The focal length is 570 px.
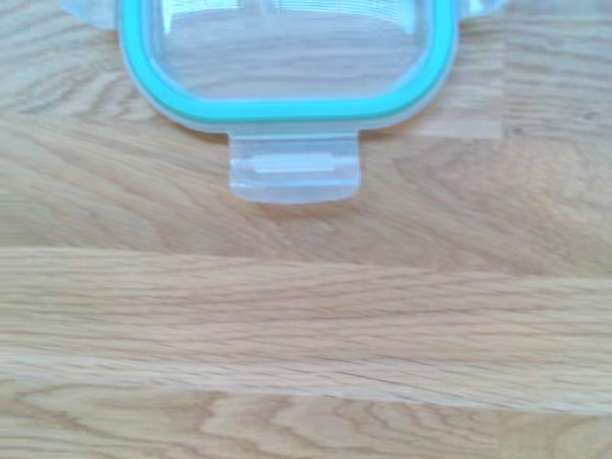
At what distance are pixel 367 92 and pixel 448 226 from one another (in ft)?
0.200

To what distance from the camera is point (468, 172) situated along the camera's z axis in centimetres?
22.3

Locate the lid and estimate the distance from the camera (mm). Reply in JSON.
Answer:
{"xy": [287, 58], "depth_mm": 226}

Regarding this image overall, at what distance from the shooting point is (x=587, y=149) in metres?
0.222

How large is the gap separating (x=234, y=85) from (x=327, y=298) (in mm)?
91

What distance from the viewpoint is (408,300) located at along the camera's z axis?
0.221m

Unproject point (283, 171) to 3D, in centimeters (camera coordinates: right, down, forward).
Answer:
(-1.1, -2.4, 21.6)

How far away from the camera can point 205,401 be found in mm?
220

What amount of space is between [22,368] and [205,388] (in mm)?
71

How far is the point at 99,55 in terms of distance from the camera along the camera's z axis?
0.228 m

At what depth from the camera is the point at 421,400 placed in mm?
218

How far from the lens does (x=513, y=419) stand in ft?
0.714

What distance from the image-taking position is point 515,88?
0.734ft

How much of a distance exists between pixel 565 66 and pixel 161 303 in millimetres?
181

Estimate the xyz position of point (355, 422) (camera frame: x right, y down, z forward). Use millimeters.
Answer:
(16, 71, 218)
